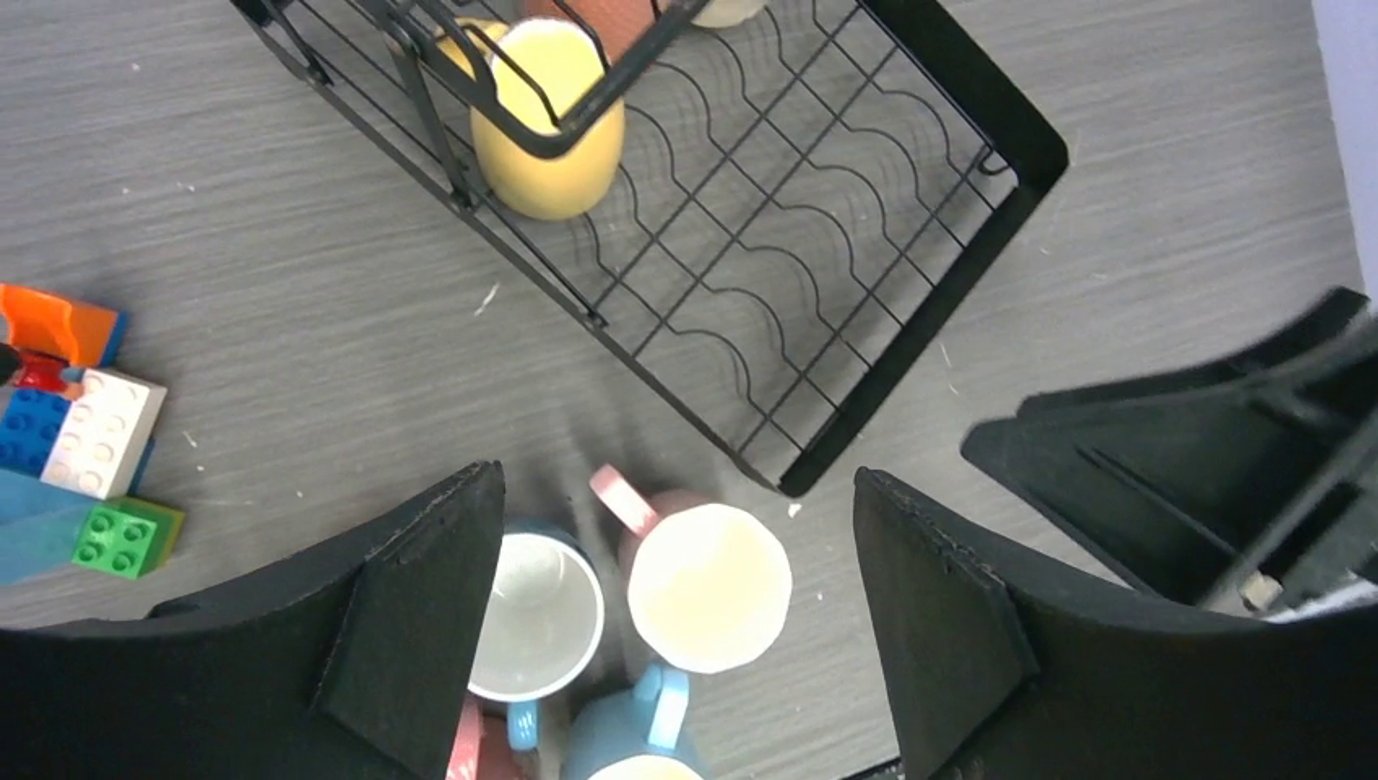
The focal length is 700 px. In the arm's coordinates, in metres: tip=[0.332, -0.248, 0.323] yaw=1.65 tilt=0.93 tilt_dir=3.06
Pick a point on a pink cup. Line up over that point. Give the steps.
Pink cup: at (706, 561)
Where the gripper would land: (582, 441)
Error right in the picture: about 0.054 m
Error up in the picture: about -0.056 m
Picture right, in the arm's axes = (cos(yaw), sin(yaw)) = (cos(1.65), sin(1.65)) = (-0.079, 0.997)
Picture up, in the arm's axes = (-sin(yaw), cos(yaw)) = (-0.997, -0.079)
Move = error right * picture right + error up * picture up = 0.054 * (-0.079, 0.997) + (-0.056) * (-0.997, -0.079) = (0.052, 0.058) m
Target = tip + move = (0.332, -0.248) + (0.052, 0.058) = (0.384, -0.190) m
Length of the move = sqrt(0.052^2 + 0.058^2) = 0.078 m
Lined up before the move (within 0.02 m)? 0.078 >= 0.02, so no
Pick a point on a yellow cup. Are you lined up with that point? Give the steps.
Yellow cup: at (558, 187)
Where the gripper would land: (582, 441)
Error right in the picture: about -0.020 m
Error up in the picture: about 0.132 m
Picture right, in the arm's axes = (cos(yaw), sin(yaw)) = (cos(1.65), sin(1.65)) = (-0.079, 0.997)
Picture up, in the arm's axes = (-sin(yaw), cos(yaw)) = (-0.997, -0.079)
Move = error right * picture right + error up * picture up = -0.020 * (-0.079, 0.997) + 0.132 * (-0.997, -0.079) = (-0.130, -0.030) m
Target = tip + move = (0.332, -0.248) + (-0.130, -0.030) = (0.202, -0.278) m
Length of the move = sqrt((-0.130)^2 + (-0.030)^2) = 0.133 m
Lined up (within 0.02 m)? 0.133 >= 0.02, so no
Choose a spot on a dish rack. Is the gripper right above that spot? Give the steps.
Dish rack: at (844, 161)
Where the gripper would land: (582, 441)
Error right in the picture: about 0.174 m
Error up in the picture: about 0.190 m
Picture right, in the arm's axes = (cos(yaw), sin(yaw)) = (cos(1.65), sin(1.65)) = (-0.079, 0.997)
Picture up, in the arm's axes = (-sin(yaw), cos(yaw)) = (-0.997, -0.079)
Move = error right * picture right + error up * picture up = 0.174 * (-0.079, 0.997) + 0.190 * (-0.997, -0.079) = (-0.203, 0.158) m
Target = tip + move = (0.332, -0.248) + (-0.203, 0.158) = (0.129, -0.090) m
Length of the move = sqrt((-0.203)^2 + 0.158^2) = 0.257 m
Lined up (within 0.02 m)? 0.257 >= 0.02, so no
